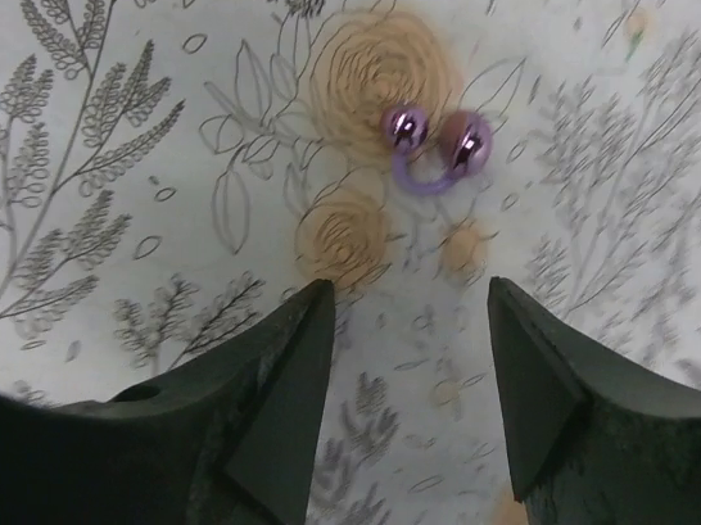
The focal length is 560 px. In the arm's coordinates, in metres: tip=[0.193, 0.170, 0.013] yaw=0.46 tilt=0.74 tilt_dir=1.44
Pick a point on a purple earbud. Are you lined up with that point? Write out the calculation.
Purple earbud: at (465, 136)
Spot straight below the gripper: (390, 276)
Offset right in the picture ~ 0.022 m
Offset up in the picture ~ 0.039 m
Picture right, in the arm's axes = (cos(yaw), sin(yaw)) = (cos(0.46), sin(0.46)) = (0.896, 0.444)
Picture up, in the arm's axes = (-sin(yaw), cos(yaw)) = (-0.444, 0.896)
Move = offset right * picture right + offset up * picture up = 0.022 * (0.896, 0.444) + 0.039 * (-0.444, 0.896) = (0.002, 0.045) m
Target = tip + move = (0.193, 0.170) + (0.002, 0.045) = (0.195, 0.215) m
Distance to move = sqrt(0.002**2 + 0.045**2) = 0.045 m
Lined up (within 0.02 m)? 0.045 >= 0.02, so no
